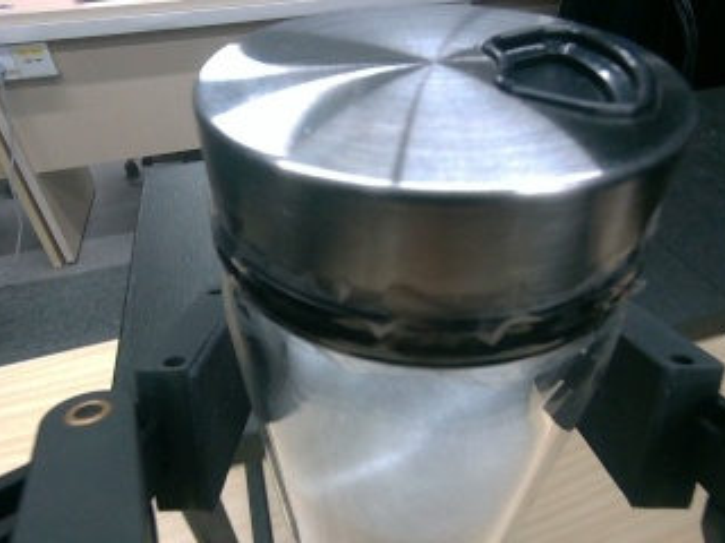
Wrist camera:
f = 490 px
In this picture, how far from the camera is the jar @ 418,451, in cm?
6.7 cm.
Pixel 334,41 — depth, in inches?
2.7 in.
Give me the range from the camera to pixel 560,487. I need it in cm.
34.7 cm.
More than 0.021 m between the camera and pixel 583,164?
Yes.
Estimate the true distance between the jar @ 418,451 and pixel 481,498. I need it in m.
0.018 m.
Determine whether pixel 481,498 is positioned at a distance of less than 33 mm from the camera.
No.
